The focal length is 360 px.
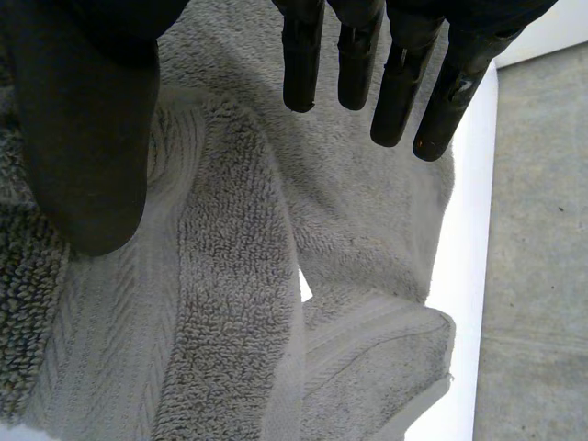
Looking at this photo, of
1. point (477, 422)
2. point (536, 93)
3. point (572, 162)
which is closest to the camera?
point (477, 422)

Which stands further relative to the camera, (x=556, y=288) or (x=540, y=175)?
(x=540, y=175)

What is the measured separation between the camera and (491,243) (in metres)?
0.59

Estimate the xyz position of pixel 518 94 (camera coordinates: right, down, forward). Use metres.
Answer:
(0.454, -0.246, 0.715)

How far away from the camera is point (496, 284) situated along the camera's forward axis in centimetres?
55.5

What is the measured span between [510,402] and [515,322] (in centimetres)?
10.9

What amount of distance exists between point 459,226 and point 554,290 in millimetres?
178

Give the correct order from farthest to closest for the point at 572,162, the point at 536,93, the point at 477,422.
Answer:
1. the point at 536,93
2. the point at 572,162
3. the point at 477,422

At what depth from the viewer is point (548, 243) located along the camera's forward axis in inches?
21.29

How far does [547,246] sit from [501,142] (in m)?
0.23

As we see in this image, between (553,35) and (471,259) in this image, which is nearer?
(471,259)

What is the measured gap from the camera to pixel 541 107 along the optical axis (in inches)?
26.29

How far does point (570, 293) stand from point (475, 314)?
0.416 ft

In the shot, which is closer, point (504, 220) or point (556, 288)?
point (556, 288)

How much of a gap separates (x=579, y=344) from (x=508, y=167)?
1.030 feet

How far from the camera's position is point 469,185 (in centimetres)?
52.7

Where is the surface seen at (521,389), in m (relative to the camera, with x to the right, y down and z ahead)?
(0.301, 0.224, 0.468)

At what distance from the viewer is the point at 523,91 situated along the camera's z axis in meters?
0.71

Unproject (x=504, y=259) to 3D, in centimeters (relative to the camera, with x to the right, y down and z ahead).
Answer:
(33.7, 6.6, 56.6)

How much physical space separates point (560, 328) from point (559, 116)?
38.3cm

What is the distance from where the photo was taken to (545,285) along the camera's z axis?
51.4 centimetres

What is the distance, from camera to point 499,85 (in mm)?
751

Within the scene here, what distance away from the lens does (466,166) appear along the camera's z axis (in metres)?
0.52
